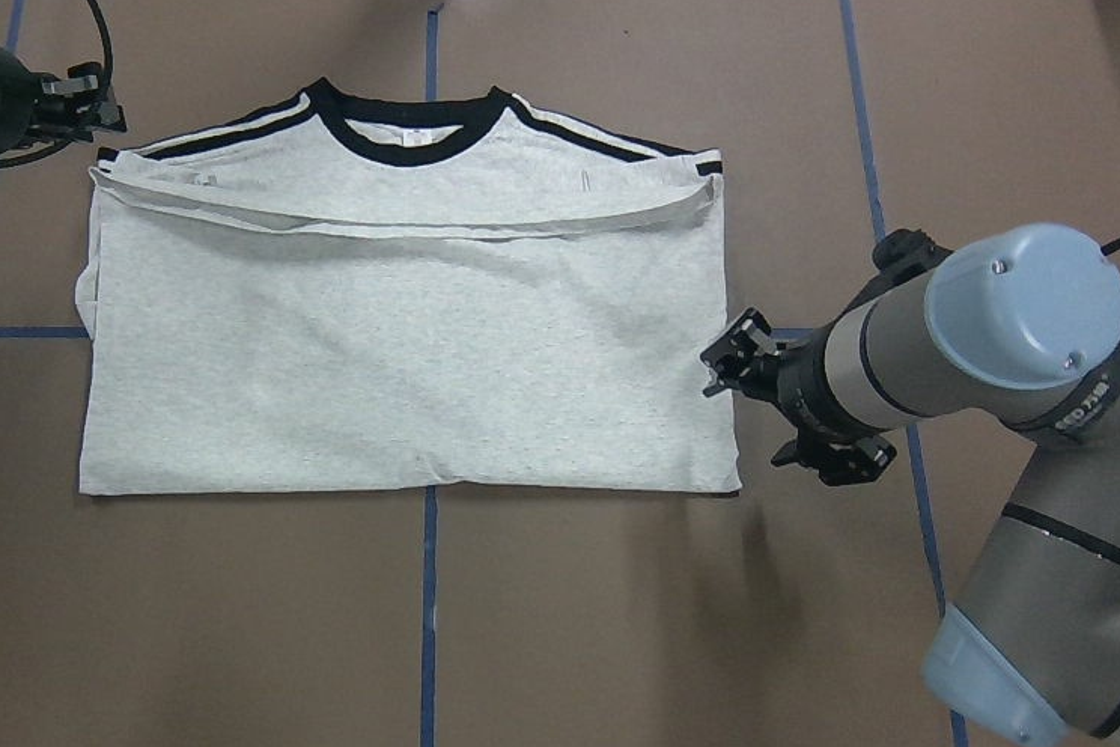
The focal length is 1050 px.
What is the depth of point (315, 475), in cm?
83.8
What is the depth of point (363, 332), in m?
0.889
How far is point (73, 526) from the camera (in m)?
0.832
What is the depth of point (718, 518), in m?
0.847
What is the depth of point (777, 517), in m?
0.848
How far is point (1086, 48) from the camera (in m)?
1.019
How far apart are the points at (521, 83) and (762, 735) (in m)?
0.619
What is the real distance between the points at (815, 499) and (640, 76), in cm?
43.3
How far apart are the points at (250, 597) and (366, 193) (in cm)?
36.9
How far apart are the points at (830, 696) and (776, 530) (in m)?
0.133
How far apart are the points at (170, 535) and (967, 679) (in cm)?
57.0
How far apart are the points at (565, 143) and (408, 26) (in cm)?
20.1
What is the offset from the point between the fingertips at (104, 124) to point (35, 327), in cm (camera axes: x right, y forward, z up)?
-8.4, 7.7, -14.8
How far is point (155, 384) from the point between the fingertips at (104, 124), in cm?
20.6
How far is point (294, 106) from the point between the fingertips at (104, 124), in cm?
21.1
